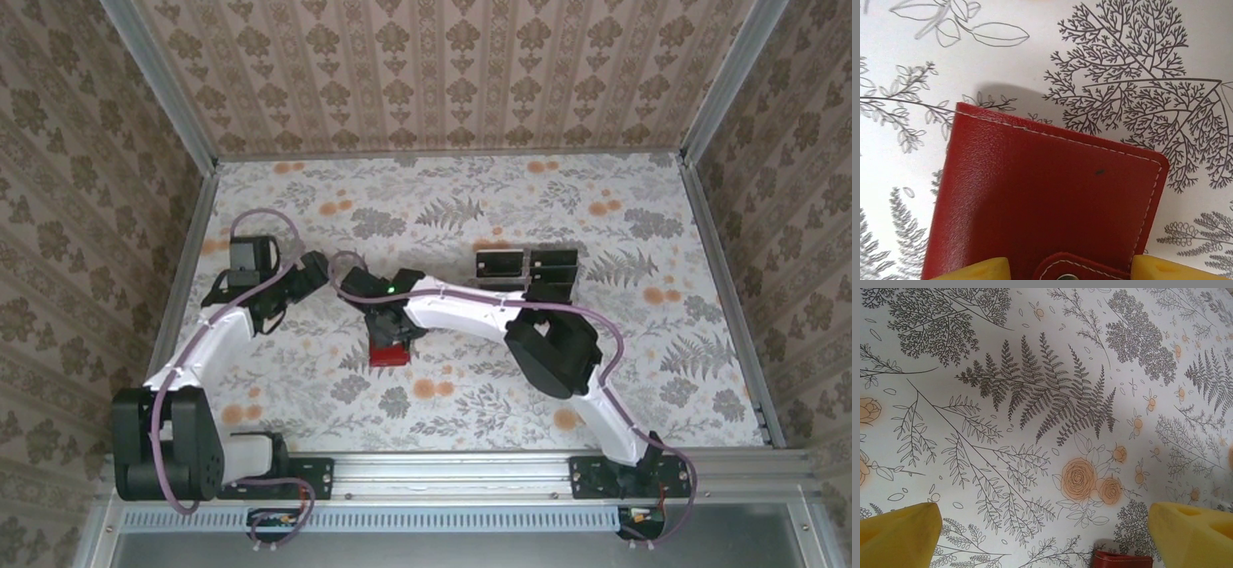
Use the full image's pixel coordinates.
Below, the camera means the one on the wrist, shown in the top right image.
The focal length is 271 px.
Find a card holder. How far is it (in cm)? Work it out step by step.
Pixel: (1045, 200)
Edge pixels: (936, 206), (1142, 252)
Span in the image = √((1142 - 936)² + (252 - 206)²) = 211 px
Real span ≈ 7.3 cm
Depth = focal length · real span / span in the image = 271 · 7.3 / 211 = 9.4 cm
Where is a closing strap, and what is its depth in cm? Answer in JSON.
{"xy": [1093, 273], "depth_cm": 9.3}
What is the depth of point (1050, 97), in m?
0.100
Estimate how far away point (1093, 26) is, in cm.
9.6
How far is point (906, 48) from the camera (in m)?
0.098
